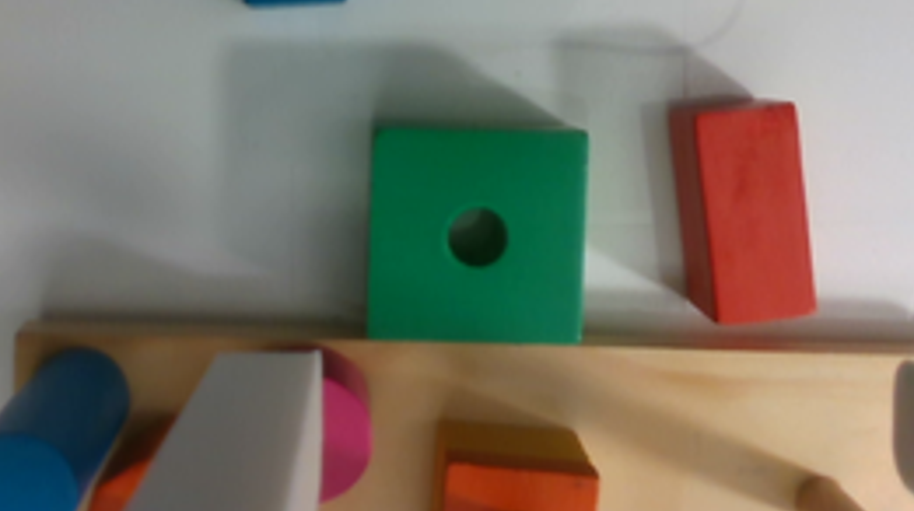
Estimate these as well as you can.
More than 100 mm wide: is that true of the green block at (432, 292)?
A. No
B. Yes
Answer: A
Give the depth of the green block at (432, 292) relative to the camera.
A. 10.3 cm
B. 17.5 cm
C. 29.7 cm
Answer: C
